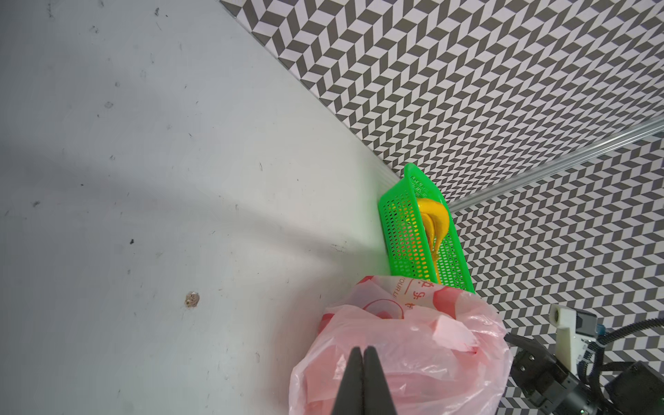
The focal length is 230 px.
> What's the depth to the spot at (541, 251)?
A: 18.2 centimeters
B: 28.8 centimeters
C: 45.4 centimeters
D: 71.6 centimeters
D: 71.6 centimeters
> The spot at (339, 27) and the spot at (120, 256): which one is nearer to the camera?
A: the spot at (339, 27)
B: the spot at (120, 256)
B: the spot at (120, 256)
> Now determine: the spot at (237, 125) or the spot at (367, 259), which is farther from the camera?
A: the spot at (237, 125)
B: the spot at (367, 259)
B: the spot at (367, 259)
> What distance is the spot at (311, 311) from the camera at?
A: 28.6 centimeters
B: 18.3 centimeters
A: 28.6 centimeters
> how far away is the spot at (579, 357) from the camera in this shot
A: 33.0 centimeters
B: 68.1 centimeters
C: 140.7 centimeters
D: 16.0 centimeters
A: 33.0 centimeters
> Based on this photo, what's the distance between the spot at (541, 251) and the spot at (579, 357)?
A: 21.6 centimeters
B: 4.5 centimeters
C: 9.9 centimeters
D: 47.3 centimeters
D: 47.3 centimeters
